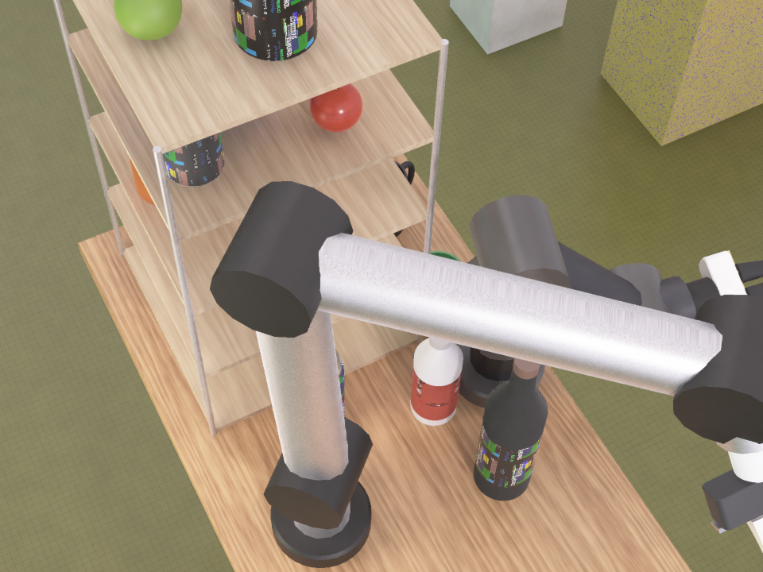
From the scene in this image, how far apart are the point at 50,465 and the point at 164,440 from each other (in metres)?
0.240

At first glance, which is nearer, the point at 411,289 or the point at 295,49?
the point at 411,289

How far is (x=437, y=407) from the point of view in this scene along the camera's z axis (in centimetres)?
167.8

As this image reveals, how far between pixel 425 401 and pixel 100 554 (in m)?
1.124

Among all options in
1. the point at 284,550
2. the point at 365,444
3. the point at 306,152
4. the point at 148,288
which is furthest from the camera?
the point at 148,288

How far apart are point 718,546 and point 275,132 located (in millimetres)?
1562

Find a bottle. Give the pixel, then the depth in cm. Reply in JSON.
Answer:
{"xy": [510, 434], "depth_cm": 150.7}

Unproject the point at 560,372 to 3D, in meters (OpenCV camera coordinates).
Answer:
(0.395, 0.190, 2.781)

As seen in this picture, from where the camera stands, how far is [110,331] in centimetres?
281.7

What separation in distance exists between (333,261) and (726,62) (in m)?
2.106

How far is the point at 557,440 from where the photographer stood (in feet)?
5.620

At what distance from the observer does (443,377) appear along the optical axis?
5.297ft

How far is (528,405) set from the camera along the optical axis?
1485 mm

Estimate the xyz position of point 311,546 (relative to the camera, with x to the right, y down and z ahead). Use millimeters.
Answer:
(-87, 327, 1585)

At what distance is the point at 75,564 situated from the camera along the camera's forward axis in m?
2.513

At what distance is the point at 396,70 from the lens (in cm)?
327.6

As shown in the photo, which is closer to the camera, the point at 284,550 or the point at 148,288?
the point at 284,550

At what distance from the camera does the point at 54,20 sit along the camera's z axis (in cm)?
335.3
